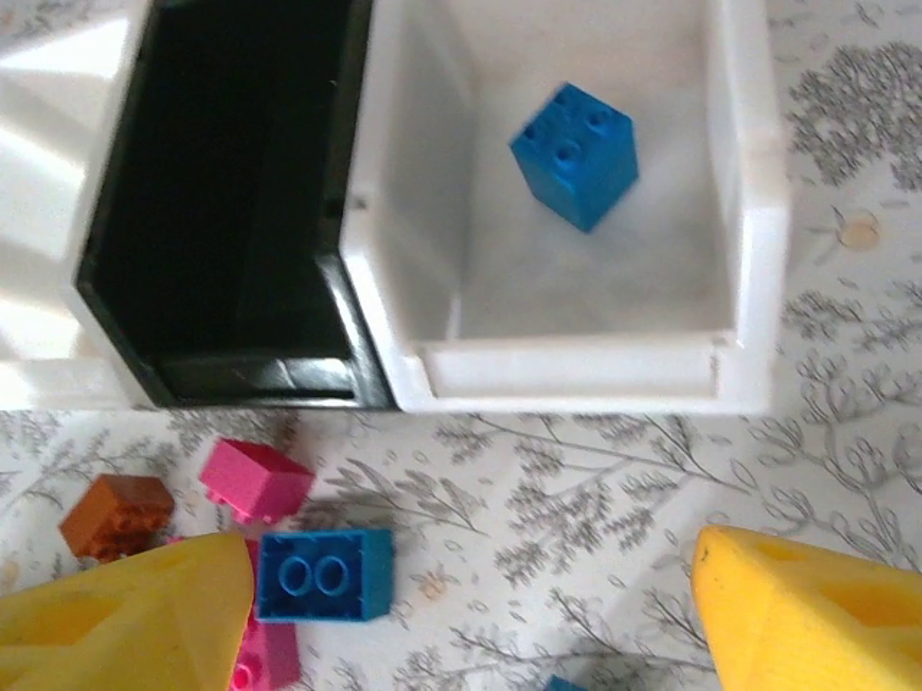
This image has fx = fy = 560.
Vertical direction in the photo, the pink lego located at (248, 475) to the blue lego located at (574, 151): up.
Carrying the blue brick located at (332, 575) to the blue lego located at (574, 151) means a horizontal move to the right in the frame.
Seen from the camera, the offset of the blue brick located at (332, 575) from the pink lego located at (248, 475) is 0.035 metres right, 0.035 metres down and 0.010 metres back.
